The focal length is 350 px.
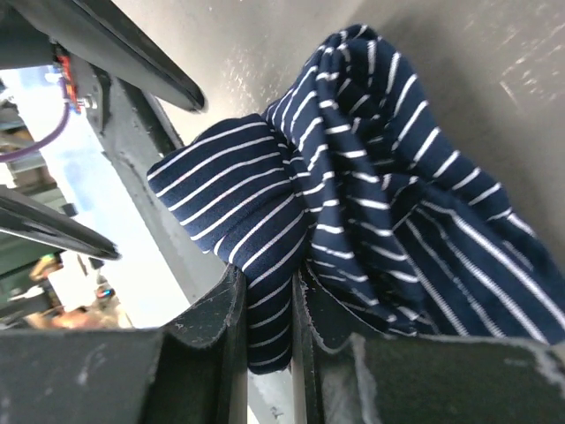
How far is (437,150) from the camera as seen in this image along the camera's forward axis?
0.080 meters

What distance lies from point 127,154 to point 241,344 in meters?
0.283

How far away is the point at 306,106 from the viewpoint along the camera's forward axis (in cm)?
8.7

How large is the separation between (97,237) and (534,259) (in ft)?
0.395

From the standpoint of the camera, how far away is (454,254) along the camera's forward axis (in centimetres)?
8.6

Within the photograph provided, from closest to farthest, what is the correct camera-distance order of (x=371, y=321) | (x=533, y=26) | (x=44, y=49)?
1. (x=533, y=26)
2. (x=371, y=321)
3. (x=44, y=49)

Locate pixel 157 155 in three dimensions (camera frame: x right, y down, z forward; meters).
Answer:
(-0.096, -0.045, 0.264)

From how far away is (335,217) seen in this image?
0.287ft

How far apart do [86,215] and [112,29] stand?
0.616 metres

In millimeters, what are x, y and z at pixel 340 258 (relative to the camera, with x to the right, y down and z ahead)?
(15, 11, 91)

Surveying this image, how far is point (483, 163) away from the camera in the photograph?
0.302ft

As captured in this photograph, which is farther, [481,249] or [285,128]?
[285,128]

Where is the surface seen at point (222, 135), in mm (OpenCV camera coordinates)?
(-20, -27, 117)

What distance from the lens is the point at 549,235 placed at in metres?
0.087

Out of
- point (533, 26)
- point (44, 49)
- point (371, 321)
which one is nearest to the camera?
point (533, 26)

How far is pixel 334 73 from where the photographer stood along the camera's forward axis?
81 millimetres

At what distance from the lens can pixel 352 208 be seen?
0.089m

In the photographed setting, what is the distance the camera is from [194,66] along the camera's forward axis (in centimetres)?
18.0

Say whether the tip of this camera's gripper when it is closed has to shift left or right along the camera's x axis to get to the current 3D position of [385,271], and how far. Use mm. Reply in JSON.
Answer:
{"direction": "right", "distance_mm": 30}

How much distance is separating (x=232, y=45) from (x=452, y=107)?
0.100m

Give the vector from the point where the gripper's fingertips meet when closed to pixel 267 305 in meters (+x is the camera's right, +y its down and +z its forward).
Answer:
(-0.001, 0.009, -0.038)

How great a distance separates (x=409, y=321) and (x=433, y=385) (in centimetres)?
6.1

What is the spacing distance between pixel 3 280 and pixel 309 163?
4.235 meters

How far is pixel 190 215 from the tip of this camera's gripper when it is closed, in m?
0.049

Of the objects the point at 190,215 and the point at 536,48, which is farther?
the point at 190,215

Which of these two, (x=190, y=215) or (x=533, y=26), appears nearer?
(x=533, y=26)

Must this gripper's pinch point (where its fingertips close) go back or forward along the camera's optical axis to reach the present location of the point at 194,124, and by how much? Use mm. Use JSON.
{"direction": "forward", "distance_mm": 56}
